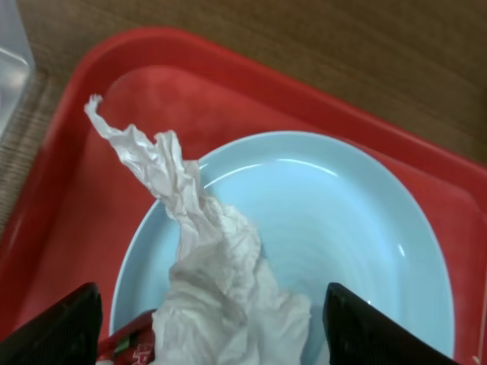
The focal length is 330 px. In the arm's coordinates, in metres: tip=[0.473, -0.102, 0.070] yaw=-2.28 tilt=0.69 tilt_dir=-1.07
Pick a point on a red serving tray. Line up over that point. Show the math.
Red serving tray: at (176, 84)
Going straight down, the gripper lands at: (172, 276)
Gap right in the image ≈ -0.002 m
Gap up in the image ≈ 0.102 m
Image right, in the arm's axes = (cos(yaw), sin(yaw)) = (cos(-2.28), sin(-2.28)) = (-0.651, -0.759)
Image up, in the arm's axes = (-sin(yaw), cos(yaw)) = (0.759, -0.651)
Move = gap right × image right + gap up × image up = -0.002 × (-0.651, -0.759) + 0.102 × (0.759, -0.651) = (0.079, -0.065) m
Goal = tip + move = (0.473, -0.102) + (0.079, -0.065) = (0.552, -0.167) m
Distance to move = √(0.079² + (-0.065)²) = 0.102 m
Lined up already (within 0.02 m)? 0.102 ≥ 0.02, so no
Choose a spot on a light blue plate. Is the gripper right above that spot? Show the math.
Light blue plate: at (335, 214)
Going straight down, the gripper lands at: (172, 276)
Gap right in the image ≈ 0.093 m
Gap up in the image ≈ 0.034 m
Image right, in the arm's axes = (cos(yaw), sin(yaw)) = (cos(-2.28), sin(-2.28)) = (-0.651, -0.759)
Image up, in the arm's axes = (-sin(yaw), cos(yaw)) = (0.759, -0.651)
Move = gap right × image right + gap up × image up = 0.093 × (-0.651, -0.759) + 0.034 × (0.759, -0.651) = (-0.035, -0.093) m
Goal = tip + move = (0.473, -0.102) + (-0.035, -0.093) = (0.438, -0.195) m
Distance to move = √((-0.035)² + (-0.093)²) = 0.099 m
Lined up (within 0.02 m)? 0.099 ≥ 0.02, so no
